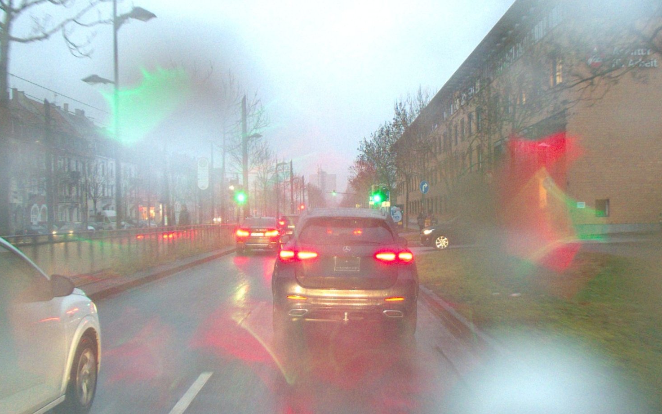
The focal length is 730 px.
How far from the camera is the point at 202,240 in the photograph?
27474 mm

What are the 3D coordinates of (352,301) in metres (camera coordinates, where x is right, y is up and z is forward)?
(0.24, -1.04, 8.32)

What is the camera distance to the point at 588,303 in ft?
34.8

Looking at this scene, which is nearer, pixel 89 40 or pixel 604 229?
pixel 89 40

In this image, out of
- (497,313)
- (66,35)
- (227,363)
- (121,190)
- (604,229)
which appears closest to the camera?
(227,363)

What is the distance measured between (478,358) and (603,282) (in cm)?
571

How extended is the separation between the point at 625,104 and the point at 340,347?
1367 inches

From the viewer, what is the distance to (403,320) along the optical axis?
27.2 feet

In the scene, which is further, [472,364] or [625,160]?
[625,160]

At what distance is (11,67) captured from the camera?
12601 mm

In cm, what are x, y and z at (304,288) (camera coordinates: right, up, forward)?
(-30, -90, 833)

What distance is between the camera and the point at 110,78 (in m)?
17.9

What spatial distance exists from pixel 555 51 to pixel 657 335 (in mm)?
8139

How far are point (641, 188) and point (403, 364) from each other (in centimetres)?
3425

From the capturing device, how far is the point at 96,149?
4953 centimetres

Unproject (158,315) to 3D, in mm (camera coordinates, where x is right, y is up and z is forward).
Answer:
(-2608, -1558, 10984)

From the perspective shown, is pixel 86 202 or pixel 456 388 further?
pixel 86 202

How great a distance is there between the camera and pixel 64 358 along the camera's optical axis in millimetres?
4677

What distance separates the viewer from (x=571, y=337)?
7.96 metres

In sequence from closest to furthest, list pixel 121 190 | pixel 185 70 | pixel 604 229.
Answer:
1. pixel 121 190
2. pixel 185 70
3. pixel 604 229

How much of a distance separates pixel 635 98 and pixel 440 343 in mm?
34340

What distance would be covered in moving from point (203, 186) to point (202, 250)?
17.0ft

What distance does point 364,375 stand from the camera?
820 centimetres
